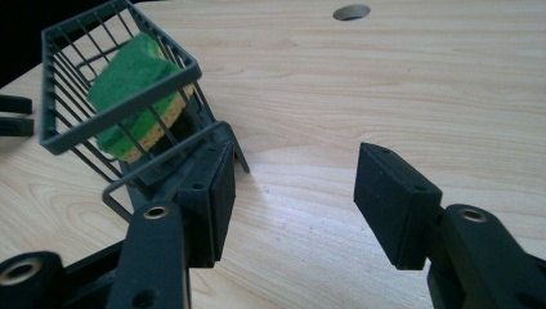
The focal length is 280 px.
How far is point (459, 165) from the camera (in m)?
0.20
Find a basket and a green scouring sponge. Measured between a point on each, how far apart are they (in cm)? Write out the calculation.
Basket: at (83, 126), depth ≈ 14.3 cm
Green scouring sponge: at (139, 67), depth ≈ 19.7 cm
Offset in the image plane ≈ 4.7 cm
Depth offset = 19.7 − 14.3 = 5.4 cm
Total distance = √(offset in the image plane² + depth offset²) = √(4.7² + 5.4²) = 7.2 cm
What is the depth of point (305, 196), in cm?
20.8
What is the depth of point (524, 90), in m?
0.23
